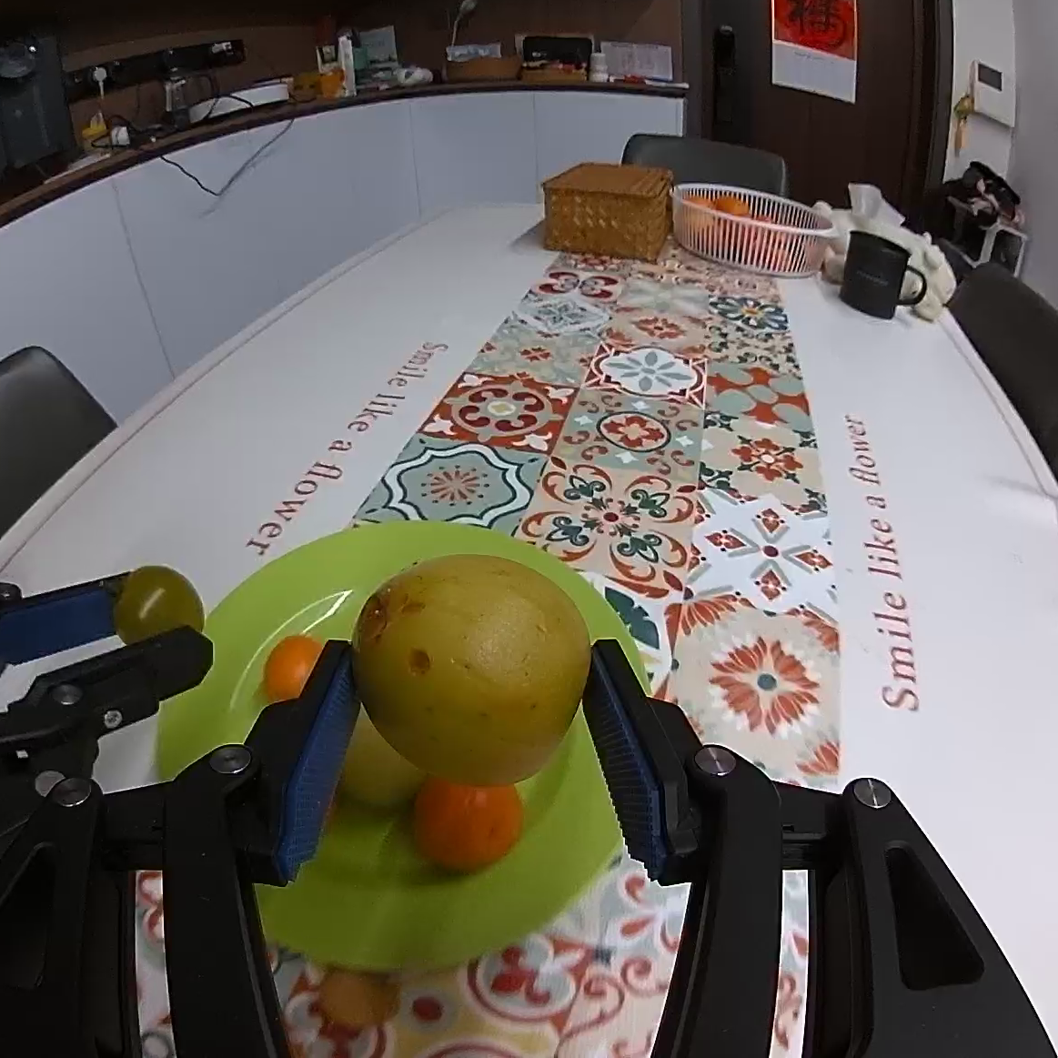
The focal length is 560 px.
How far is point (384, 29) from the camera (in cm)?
156.0
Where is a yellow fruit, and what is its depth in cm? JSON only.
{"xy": [470, 670], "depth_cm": 9.1}
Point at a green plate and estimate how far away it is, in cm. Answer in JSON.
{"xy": [364, 903], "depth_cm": 16.5}
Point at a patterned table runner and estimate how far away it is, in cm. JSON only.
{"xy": [627, 428], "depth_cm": 38.8}
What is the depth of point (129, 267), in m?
0.853
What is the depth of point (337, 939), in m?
0.150
